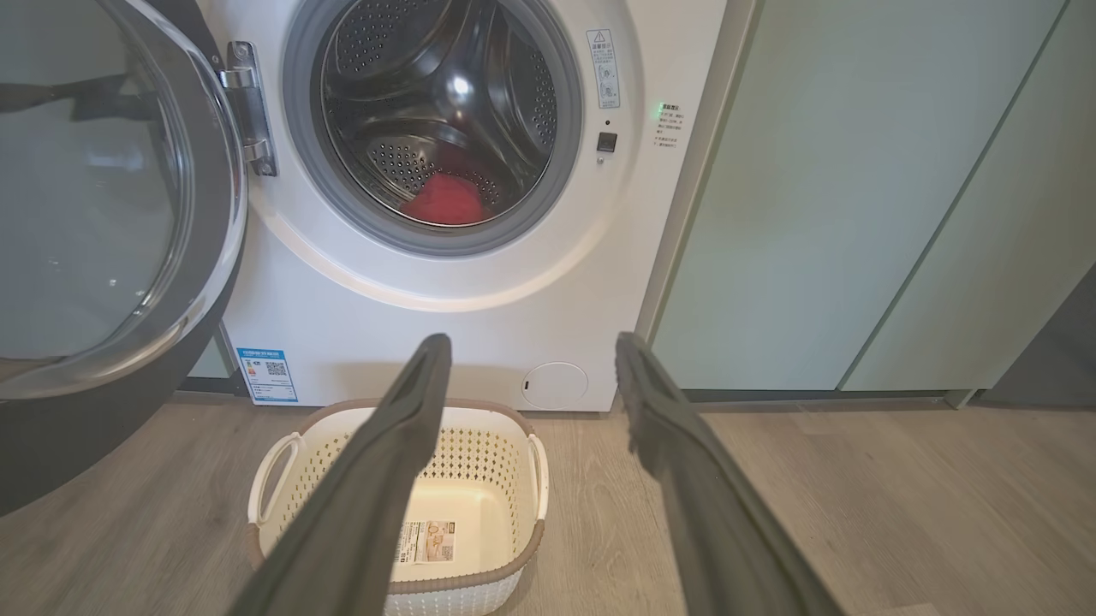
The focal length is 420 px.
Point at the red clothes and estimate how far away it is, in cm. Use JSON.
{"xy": [442, 199], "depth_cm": 54.5}
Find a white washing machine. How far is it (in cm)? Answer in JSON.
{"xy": [480, 282], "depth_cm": 60.9}
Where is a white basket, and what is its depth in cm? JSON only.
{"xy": [282, 453], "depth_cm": 49.0}
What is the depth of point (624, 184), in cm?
53.9
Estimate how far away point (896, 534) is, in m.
0.647
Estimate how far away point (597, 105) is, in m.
0.493
